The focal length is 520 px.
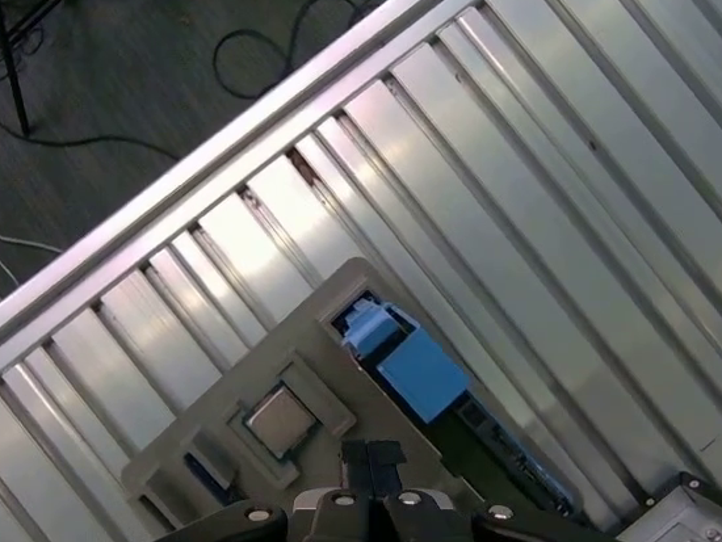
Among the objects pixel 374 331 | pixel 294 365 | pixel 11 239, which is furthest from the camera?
pixel 11 239

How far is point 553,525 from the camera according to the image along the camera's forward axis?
0.108m

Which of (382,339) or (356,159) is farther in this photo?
(356,159)

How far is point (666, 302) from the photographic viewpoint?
0.351 metres

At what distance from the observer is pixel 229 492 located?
12.00 inches

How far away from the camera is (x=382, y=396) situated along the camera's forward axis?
32.7 centimetres

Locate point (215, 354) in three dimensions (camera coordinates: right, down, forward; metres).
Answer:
(-0.093, 0.054, 0.332)

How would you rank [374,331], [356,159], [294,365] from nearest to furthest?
[374,331]
[294,365]
[356,159]

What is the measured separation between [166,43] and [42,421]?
1060 mm

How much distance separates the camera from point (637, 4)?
1.160 feet

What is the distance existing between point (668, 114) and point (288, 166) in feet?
0.839

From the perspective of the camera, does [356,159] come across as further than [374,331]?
Yes

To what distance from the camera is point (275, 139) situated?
0.335 m

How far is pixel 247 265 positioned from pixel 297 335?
0.183 feet

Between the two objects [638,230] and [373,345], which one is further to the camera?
[638,230]

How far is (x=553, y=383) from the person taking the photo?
1.136 feet

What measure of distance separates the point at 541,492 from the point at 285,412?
17.0 cm

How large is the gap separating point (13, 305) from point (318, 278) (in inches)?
7.73

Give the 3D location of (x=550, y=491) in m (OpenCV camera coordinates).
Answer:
(0.067, 0.078, 0.187)

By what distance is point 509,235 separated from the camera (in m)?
0.348

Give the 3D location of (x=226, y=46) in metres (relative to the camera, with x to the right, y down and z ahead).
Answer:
(-0.308, -0.513, 1.165)

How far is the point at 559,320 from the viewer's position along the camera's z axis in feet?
1.136

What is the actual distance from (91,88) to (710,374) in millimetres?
1250
